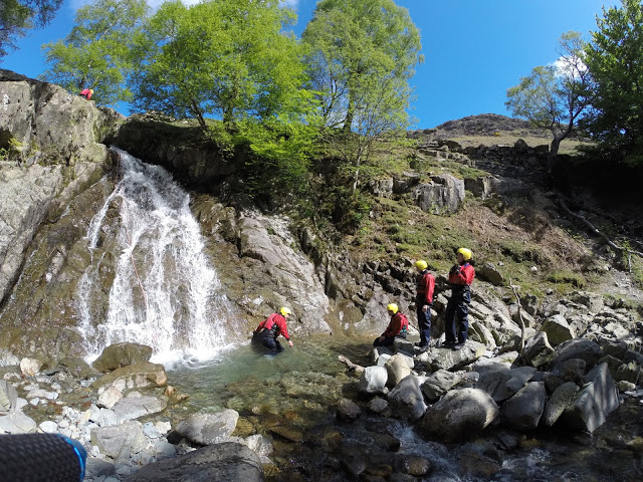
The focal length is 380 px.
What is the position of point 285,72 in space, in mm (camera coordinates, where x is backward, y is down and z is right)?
(-17031, -7620, -1615)

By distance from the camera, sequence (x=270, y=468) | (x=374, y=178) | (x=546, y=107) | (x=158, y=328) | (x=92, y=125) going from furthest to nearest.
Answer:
(x=546, y=107) → (x=374, y=178) → (x=92, y=125) → (x=158, y=328) → (x=270, y=468)

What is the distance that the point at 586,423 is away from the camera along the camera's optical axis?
17.6 feet

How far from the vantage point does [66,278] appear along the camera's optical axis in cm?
1006

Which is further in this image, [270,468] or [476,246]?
[476,246]

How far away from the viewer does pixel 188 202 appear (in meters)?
16.3

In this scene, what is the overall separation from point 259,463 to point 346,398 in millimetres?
2998

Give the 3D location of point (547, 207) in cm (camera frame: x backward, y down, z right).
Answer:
(-2014, -180, 1208)

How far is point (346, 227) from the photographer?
1686 centimetres

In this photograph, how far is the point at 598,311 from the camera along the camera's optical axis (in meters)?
12.6

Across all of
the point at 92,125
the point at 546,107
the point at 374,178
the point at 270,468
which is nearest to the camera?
the point at 270,468

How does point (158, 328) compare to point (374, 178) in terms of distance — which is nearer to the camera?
point (158, 328)

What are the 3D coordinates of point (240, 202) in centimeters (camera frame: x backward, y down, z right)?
(-1599, -164, -344)

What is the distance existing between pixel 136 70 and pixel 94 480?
1951 centimetres

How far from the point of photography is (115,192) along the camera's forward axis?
14.3 meters

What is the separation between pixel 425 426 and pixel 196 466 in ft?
11.2

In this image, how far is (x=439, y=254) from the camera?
1565 centimetres

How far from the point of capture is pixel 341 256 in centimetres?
1548

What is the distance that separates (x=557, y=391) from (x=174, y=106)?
18.7 m

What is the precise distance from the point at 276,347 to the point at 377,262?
6.49m

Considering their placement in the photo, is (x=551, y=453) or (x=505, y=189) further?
(x=505, y=189)

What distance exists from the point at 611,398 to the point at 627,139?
21.7 meters

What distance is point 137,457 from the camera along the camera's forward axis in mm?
4801
